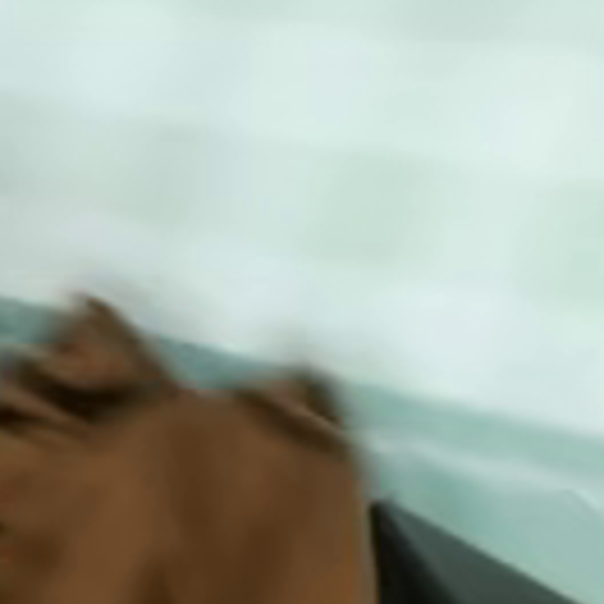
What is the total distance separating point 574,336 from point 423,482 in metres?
0.069

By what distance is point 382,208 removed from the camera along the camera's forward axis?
369 millimetres

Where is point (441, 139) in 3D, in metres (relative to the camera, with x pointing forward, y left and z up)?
(0.362, -0.046, 0.054)

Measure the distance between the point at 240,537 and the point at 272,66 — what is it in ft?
0.553

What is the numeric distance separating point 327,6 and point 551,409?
0.158 meters

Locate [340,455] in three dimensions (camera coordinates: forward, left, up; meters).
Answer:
(0.367, -0.013, -0.053)

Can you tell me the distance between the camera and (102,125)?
0.405 metres

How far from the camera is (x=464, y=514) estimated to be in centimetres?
36.1

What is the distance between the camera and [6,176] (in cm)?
42.0

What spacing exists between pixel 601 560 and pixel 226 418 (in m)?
0.130

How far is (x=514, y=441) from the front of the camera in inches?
13.99

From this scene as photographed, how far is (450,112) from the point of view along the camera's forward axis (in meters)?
0.361

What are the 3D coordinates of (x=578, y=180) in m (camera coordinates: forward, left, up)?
(0.348, -0.087, 0.038)

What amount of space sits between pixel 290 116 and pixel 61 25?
0.106 meters

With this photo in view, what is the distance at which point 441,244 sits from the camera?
0.363 metres

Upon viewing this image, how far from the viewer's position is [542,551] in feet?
1.159

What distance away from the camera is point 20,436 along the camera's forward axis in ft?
1.275

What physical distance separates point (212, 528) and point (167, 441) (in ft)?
0.112
